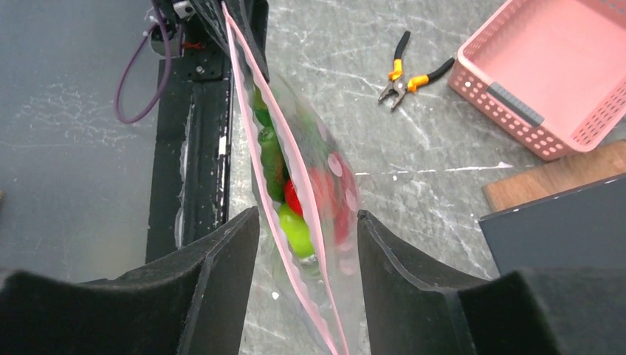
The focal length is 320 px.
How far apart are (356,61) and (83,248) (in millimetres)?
528

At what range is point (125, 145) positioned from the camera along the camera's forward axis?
527mm

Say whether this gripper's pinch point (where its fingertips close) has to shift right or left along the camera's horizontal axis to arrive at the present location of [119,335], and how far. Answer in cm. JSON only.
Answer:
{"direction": "left", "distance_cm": 2.6}

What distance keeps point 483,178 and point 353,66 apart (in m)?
0.27

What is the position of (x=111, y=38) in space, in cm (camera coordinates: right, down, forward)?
(-38.3, -25.3, 58.4)

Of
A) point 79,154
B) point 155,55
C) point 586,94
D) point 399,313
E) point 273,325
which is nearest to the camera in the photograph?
point 399,313

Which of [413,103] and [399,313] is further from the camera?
[413,103]

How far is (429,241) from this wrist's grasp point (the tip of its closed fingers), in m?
0.36

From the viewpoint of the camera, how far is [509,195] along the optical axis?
45.3cm

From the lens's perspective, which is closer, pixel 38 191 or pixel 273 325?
pixel 273 325

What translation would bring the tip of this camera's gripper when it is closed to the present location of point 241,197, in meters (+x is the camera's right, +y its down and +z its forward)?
(-0.114, 0.014, 0.346)

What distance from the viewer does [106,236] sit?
492 millimetres

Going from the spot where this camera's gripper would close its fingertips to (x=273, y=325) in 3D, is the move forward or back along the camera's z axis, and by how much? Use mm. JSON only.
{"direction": "forward", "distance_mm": 296}

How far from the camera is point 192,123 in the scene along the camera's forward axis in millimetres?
529

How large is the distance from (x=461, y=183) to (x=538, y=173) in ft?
0.35

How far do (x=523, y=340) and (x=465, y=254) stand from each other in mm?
467

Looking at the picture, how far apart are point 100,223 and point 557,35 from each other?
31.32 inches

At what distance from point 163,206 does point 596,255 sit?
0.51 m

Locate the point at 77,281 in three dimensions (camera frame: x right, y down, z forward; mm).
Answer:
(-363, 159, 478)

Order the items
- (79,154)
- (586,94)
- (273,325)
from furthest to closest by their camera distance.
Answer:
(79,154)
(586,94)
(273,325)

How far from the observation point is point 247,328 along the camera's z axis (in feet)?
1.47

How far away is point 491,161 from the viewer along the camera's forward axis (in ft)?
1.58

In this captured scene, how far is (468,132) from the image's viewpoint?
1.623 feet

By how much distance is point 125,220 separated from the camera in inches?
19.48

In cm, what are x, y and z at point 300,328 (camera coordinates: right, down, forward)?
(-2.5, 21.0, 44.2)

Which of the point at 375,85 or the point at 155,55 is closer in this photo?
the point at 375,85

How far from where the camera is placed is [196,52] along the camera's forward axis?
555 mm
